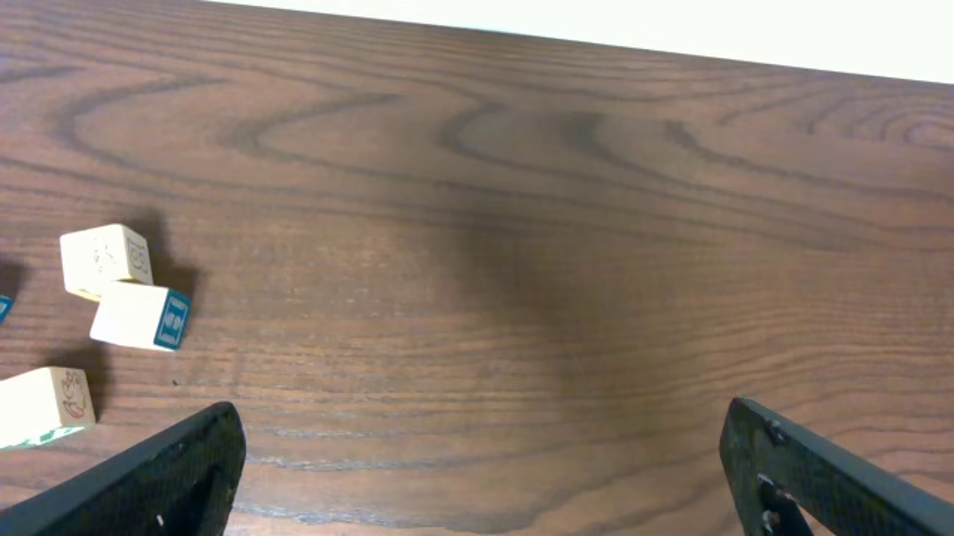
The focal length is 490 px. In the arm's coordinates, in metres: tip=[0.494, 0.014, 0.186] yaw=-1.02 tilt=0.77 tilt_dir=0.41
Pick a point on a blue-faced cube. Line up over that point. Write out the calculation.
Blue-faced cube: at (140, 320)
Going straight down, the gripper lands at: (427, 437)
Gap right in the picture: about -0.148 m
Gap up in the picture: about 0.055 m
Picture right, in the arm's axes = (cos(yaw), sin(yaw)) = (cos(-1.02), sin(-1.02)) = (0.523, -0.852)
Picture up, in the arm's axes = (-sin(yaw), cos(yaw)) = (0.852, 0.523)
Move = gap right * picture right + gap up * picture up = -0.148 * (0.523, -0.852) + 0.055 * (0.852, 0.523) = (-0.031, 0.155) m
Goal = tip + move = (0.494, 0.014) + (-0.031, 0.155) = (0.463, 0.169) m
Distance to move = sqrt((-0.031)^2 + 0.155^2) = 0.158 m
Lined up to begin with (within 0.02 m)? 0.158 >= 0.02, so no
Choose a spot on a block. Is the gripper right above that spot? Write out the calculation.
Block: at (105, 252)
Going straight down, the gripper lands at: (427, 437)
Gap right in the picture: about -0.173 m
Gap up in the picture: about 0.090 m
Picture right, in the arm's axes = (cos(yaw), sin(yaw)) = (cos(-1.02), sin(-1.02)) = (0.523, -0.852)
Picture up, in the arm's axes = (-sin(yaw), cos(yaw)) = (0.852, 0.523)
Move = gap right * picture right + gap up * picture up = -0.173 * (0.523, -0.852) + 0.090 * (0.852, 0.523) = (-0.014, 0.194) m
Goal = tip + move = (0.494, 0.014) + (-0.014, 0.194) = (0.480, 0.208) m
Distance to move = sqrt((-0.014)^2 + 0.194^2) = 0.195 m
Lined up (within 0.02 m)? 0.195 >= 0.02, so no
